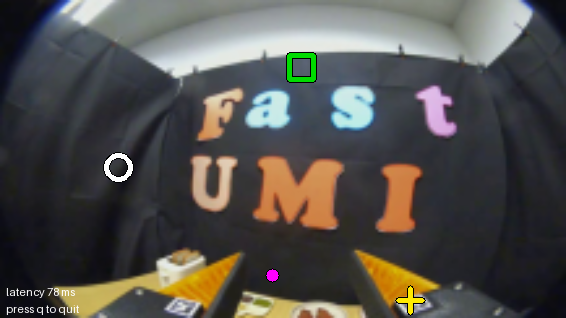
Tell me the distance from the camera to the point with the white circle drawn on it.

85.6 centimeters, roughly.

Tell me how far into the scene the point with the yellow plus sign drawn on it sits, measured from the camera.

The camera is 5.7 centimeters from the point with the yellow plus sign drawn on it.

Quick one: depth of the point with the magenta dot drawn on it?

74.6 centimeters, roughly.

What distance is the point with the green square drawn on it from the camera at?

Its depth is about 101.3 centimeters.

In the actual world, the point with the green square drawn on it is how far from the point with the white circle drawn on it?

About 114.7 centimeters.

